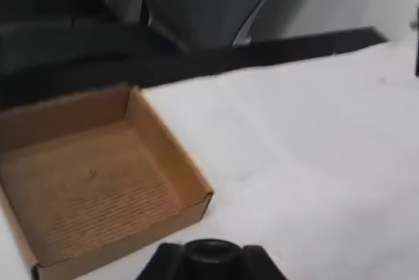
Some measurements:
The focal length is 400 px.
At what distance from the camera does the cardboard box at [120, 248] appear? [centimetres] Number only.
32.8
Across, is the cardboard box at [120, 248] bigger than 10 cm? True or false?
True.
